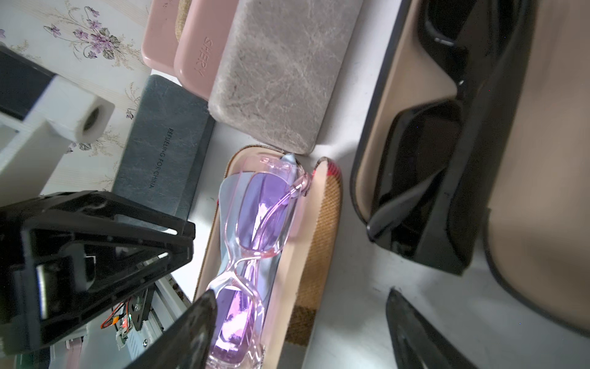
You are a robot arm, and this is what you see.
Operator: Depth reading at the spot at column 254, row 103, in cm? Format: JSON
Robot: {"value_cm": 11.3}
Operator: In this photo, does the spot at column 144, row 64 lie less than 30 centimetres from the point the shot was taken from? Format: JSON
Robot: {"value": false}
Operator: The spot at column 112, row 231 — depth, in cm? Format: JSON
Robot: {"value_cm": 13.0}
